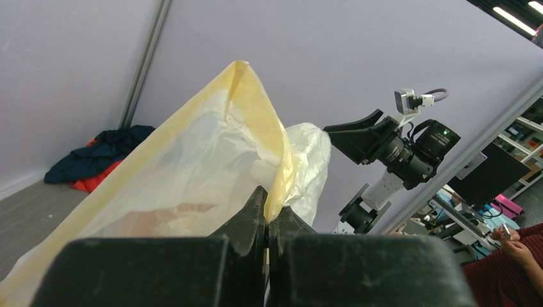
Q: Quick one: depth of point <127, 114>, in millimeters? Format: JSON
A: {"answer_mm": 1009}
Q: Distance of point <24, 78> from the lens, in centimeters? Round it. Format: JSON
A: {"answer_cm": 58}
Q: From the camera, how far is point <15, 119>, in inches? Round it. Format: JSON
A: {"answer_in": 24}
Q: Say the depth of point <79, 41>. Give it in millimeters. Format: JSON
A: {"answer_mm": 656}
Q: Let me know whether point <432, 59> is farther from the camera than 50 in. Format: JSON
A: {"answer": false}
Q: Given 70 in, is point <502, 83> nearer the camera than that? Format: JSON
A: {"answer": true}
